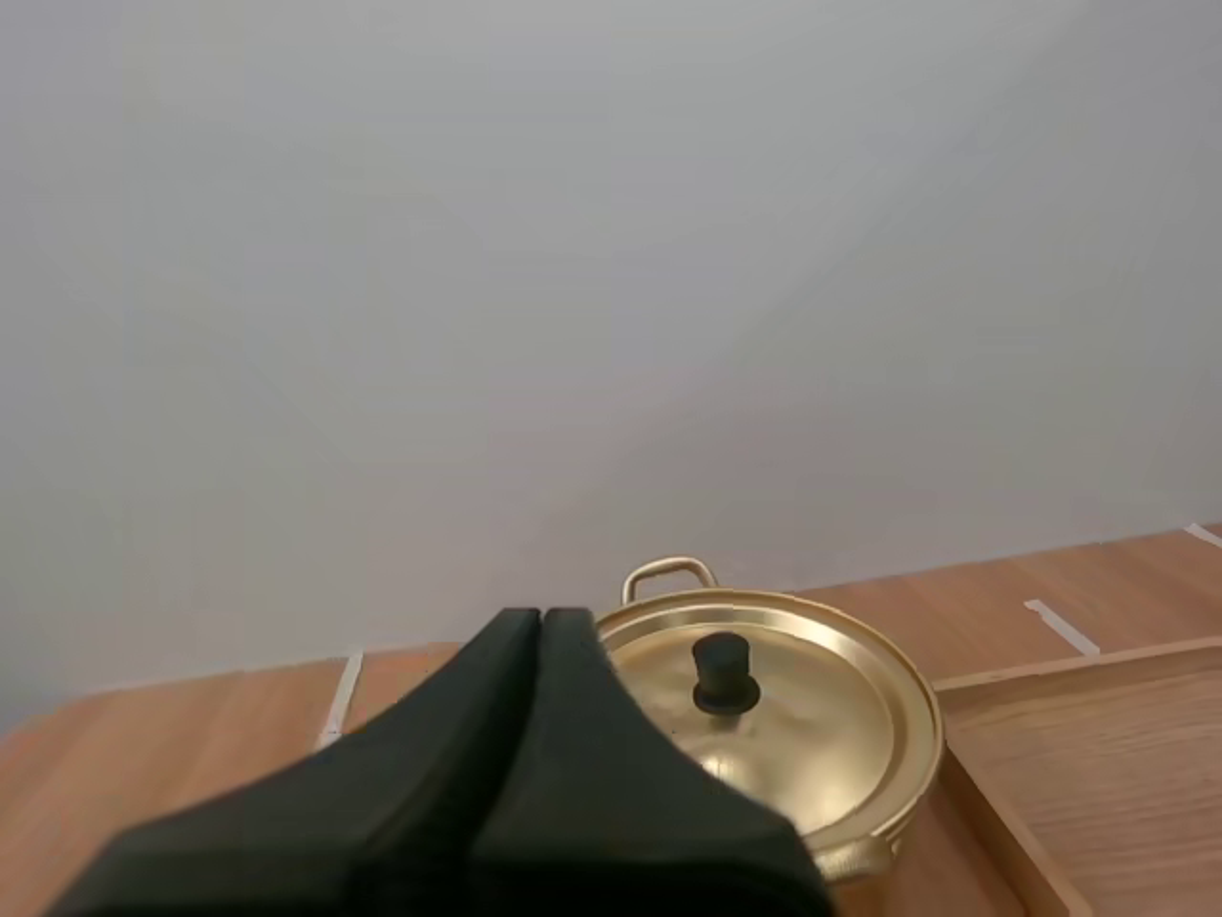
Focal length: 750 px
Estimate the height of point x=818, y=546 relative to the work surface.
3.0cm

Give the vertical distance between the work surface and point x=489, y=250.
25.6cm

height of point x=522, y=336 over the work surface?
20.3cm

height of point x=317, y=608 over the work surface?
3.9cm

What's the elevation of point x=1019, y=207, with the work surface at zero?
24.4cm

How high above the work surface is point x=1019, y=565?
0.0cm

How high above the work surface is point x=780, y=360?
16.7cm

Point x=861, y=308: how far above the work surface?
19.4cm

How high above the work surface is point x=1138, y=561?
0.0cm

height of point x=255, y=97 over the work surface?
34.9cm

